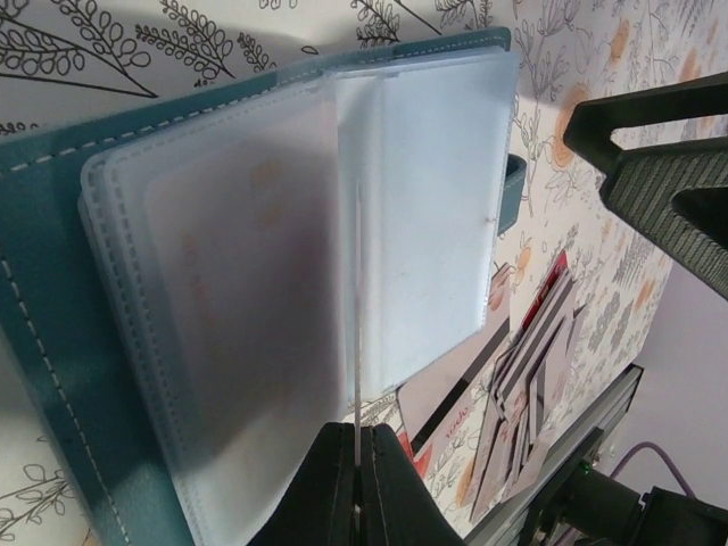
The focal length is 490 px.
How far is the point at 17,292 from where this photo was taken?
0.07 metres

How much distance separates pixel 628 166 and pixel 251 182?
95 mm

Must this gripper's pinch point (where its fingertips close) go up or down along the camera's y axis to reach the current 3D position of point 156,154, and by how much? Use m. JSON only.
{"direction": "up", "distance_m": 0.050}

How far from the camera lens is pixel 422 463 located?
0.23 m

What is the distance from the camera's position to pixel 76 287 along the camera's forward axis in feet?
0.23

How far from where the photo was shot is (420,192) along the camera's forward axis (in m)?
0.13

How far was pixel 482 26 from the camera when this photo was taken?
153 millimetres

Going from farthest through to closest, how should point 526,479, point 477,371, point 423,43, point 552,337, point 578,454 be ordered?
point 578,454, point 526,479, point 552,337, point 477,371, point 423,43

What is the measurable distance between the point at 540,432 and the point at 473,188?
30.4 centimetres

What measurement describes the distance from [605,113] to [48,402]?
0.17 meters

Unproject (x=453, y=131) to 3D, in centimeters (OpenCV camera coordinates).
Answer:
(2.3, -3.7, 12.8)

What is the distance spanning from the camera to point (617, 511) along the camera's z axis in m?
0.47

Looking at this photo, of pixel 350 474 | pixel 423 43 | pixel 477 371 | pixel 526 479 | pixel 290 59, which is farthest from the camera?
pixel 526 479

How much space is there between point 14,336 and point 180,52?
5.4 centimetres

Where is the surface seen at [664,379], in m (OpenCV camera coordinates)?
(0.441, 0.156, 0.730)

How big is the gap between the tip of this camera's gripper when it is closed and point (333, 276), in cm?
4.1

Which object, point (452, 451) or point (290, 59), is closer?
point (290, 59)

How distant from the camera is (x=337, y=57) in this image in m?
0.11

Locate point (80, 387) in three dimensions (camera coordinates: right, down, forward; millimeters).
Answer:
(-45, 18, 76)

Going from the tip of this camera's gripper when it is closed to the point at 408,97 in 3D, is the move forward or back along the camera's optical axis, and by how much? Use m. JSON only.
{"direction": "forward", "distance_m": 0.020}

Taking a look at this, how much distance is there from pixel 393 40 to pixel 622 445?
838mm

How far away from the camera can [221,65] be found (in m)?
0.09

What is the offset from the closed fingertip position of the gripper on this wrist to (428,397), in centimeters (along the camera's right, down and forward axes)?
(2.8, 1.8, 11.3)

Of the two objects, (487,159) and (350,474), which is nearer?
(350,474)

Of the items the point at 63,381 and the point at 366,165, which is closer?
the point at 63,381

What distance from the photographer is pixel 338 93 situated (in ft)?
0.33

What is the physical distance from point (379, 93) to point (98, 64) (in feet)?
0.18
